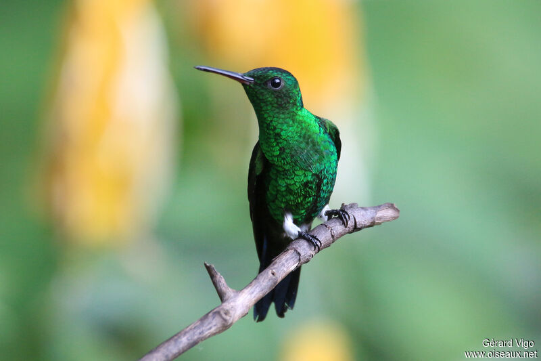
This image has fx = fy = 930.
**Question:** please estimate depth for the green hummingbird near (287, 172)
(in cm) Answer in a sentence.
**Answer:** It's roughly 33 cm from the lens.

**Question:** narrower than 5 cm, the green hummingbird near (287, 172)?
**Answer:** yes

